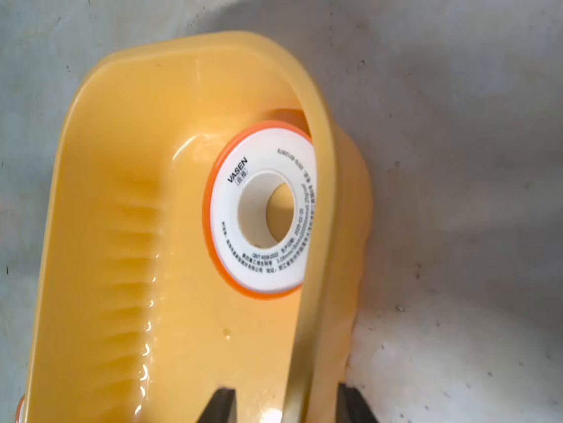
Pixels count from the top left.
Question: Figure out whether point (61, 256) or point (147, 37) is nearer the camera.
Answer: point (61, 256)

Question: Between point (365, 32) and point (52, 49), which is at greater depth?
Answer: point (52, 49)

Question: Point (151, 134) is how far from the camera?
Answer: 18.0 cm

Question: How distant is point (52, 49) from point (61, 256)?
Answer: 27.5 cm

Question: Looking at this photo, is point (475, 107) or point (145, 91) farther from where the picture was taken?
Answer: point (145, 91)

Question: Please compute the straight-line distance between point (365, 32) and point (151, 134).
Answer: 11.8 cm

